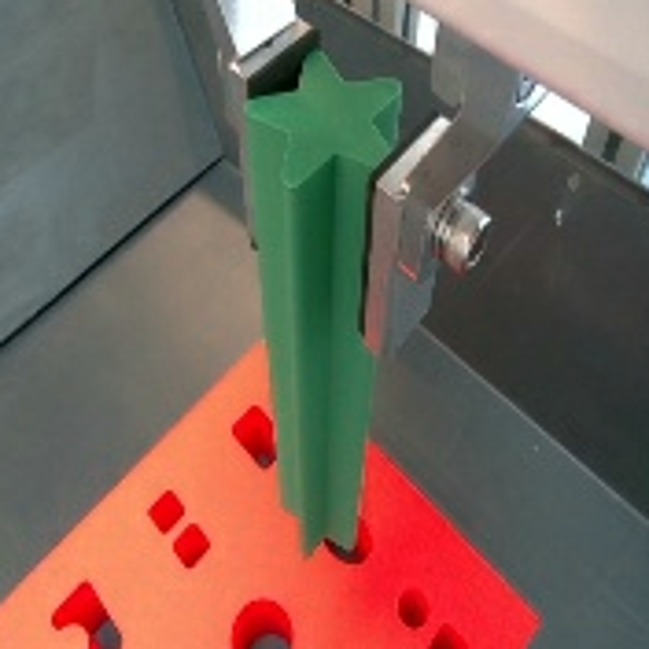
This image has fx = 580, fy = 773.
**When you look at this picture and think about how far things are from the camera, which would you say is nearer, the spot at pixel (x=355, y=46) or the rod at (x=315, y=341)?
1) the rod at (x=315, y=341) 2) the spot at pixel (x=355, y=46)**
1

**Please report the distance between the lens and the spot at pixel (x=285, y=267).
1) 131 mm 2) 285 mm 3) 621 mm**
1

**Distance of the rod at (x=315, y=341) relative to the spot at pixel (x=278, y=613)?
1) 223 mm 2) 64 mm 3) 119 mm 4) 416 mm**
1

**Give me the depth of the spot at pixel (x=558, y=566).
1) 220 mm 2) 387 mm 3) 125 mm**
2

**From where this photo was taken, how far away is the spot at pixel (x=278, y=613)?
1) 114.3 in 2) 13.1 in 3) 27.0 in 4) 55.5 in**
2

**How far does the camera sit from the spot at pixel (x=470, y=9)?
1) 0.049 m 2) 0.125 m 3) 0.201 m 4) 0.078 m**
4

